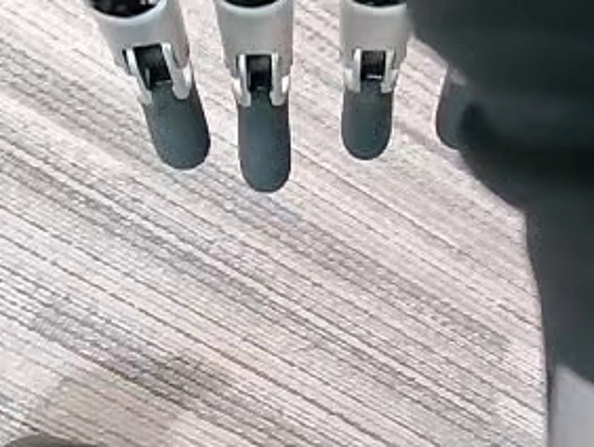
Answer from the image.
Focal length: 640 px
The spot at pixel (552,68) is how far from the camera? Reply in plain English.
I'd say 4.9 centimeters.
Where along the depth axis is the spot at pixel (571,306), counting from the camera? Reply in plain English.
Maybe 5.6 centimeters.
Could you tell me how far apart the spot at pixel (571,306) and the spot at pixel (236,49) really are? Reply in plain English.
The distance is about 11.0 centimeters.
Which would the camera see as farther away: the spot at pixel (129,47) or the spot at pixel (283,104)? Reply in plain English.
Looks like the spot at pixel (283,104).
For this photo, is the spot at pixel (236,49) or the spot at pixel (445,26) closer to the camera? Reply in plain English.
It's the spot at pixel (445,26).
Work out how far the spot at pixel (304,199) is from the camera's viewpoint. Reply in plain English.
Approximately 49.7 centimeters.
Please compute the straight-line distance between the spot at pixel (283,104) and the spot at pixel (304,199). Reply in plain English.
Somewhere around 32.8 centimeters.
